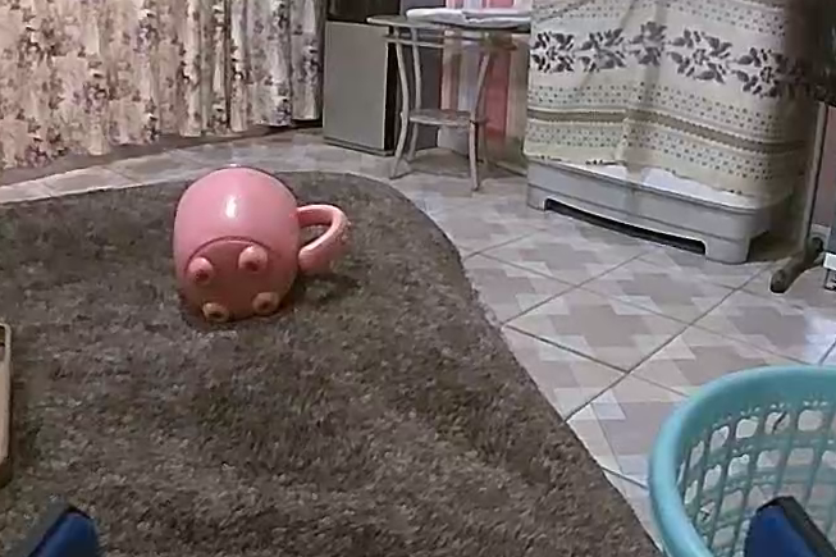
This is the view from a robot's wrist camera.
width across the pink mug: 8.0 cm
